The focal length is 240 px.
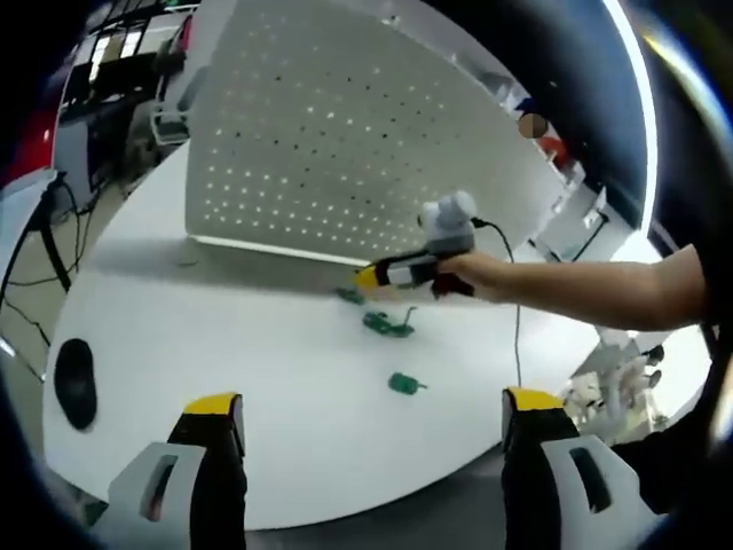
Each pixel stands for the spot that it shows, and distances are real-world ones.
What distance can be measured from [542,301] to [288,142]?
37.2cm

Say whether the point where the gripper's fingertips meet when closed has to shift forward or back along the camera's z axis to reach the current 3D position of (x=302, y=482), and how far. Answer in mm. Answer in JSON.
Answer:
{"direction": "forward", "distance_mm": 48}

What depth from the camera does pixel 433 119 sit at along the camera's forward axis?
0.276 meters

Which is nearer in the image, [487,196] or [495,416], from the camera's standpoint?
[495,416]

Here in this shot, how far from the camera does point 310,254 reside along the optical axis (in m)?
0.406

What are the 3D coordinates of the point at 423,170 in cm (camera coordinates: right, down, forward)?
(7.9, -16.7, 33.7)

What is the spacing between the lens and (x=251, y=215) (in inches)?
12.45

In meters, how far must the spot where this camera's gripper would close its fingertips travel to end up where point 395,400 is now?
0.201

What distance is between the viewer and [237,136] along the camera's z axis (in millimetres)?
226

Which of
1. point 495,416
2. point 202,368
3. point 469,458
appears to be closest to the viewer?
point 202,368

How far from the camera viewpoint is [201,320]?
0.242 metres

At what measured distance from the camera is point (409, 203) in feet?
1.244

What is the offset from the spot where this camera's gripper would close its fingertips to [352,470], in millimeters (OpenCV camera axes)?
(-17, 153, 79)

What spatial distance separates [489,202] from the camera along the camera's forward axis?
42.0cm

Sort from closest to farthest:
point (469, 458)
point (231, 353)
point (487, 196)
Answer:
point (231, 353), point (469, 458), point (487, 196)

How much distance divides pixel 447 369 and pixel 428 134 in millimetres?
361

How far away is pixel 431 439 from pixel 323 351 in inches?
7.36

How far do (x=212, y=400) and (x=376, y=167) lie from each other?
32.6 cm

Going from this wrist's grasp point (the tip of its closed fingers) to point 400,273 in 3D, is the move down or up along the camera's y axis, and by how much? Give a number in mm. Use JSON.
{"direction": "up", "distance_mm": 60}

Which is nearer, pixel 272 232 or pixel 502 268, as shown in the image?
pixel 502 268

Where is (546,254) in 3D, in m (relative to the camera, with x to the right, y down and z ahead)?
(1.589, -0.230, 1.773)

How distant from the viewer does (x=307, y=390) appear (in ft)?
0.826

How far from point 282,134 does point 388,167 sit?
0.155 meters

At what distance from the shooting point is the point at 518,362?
0.463 meters

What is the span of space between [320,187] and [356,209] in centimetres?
7.0

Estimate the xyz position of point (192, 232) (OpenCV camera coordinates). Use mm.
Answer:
(-274, -74, 297)
